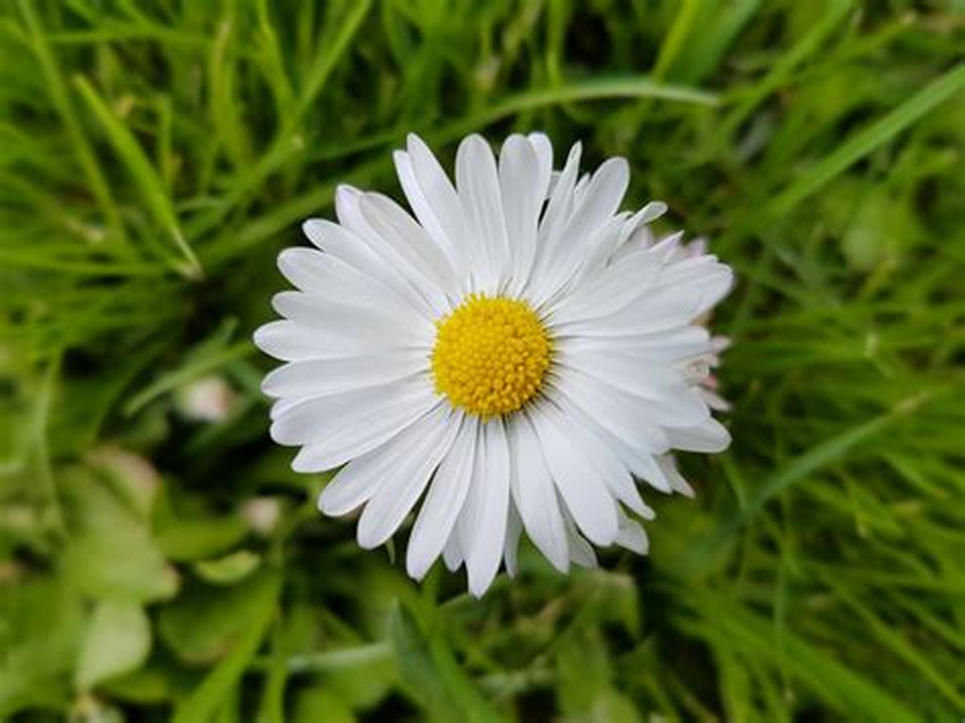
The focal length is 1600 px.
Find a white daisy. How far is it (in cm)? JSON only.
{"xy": [491, 359], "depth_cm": 8.8}
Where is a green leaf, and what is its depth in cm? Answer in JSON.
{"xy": [110, 546], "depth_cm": 11.6}
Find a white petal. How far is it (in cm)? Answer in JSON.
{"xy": [487, 510], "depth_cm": 8.6}
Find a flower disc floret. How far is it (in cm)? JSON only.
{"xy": [489, 355], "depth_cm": 8.8}
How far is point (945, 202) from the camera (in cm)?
12.4
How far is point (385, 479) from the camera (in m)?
0.09
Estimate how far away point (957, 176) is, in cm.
12.1
